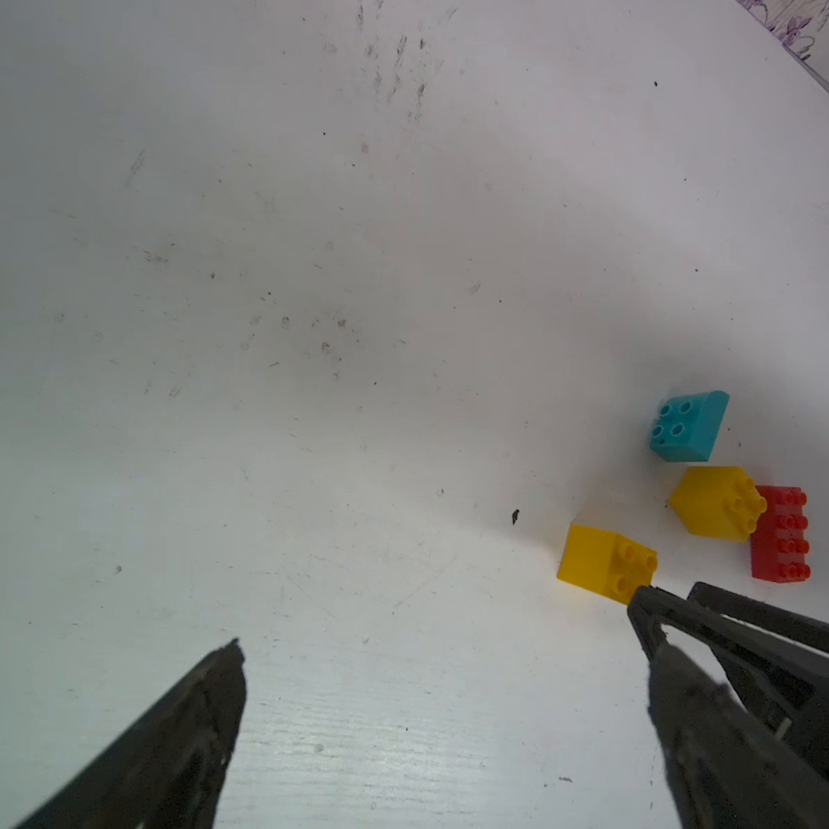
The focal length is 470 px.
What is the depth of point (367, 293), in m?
0.248
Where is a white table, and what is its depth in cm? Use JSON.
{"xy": [152, 360], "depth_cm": 20.5}
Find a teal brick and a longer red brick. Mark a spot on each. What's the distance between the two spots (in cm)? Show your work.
Teal brick: at (687, 426), depth ≈ 30.0 cm
Longer red brick: at (780, 533), depth ≈ 33.6 cm
Offset across the image ≈ 11.3 cm
Depth offset = 33.6 - 30.0 = 3.6 cm
Total distance = sqrt(offset across the image^2 + depth offset^2) = sqrt(11.3^2 + 3.6^2) = 11.9 cm
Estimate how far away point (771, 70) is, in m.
0.424
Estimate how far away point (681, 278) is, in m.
0.347
